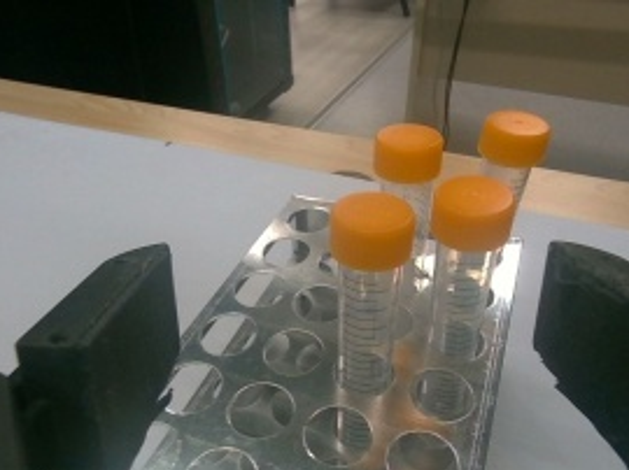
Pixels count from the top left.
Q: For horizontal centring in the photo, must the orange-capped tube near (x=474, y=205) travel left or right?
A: Left
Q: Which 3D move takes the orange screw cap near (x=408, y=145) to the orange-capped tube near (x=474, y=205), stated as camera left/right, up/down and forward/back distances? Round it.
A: 1 centimeter to the right, 2 centimeters down and 2 centimeters back
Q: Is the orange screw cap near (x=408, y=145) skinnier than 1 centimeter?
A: Nope
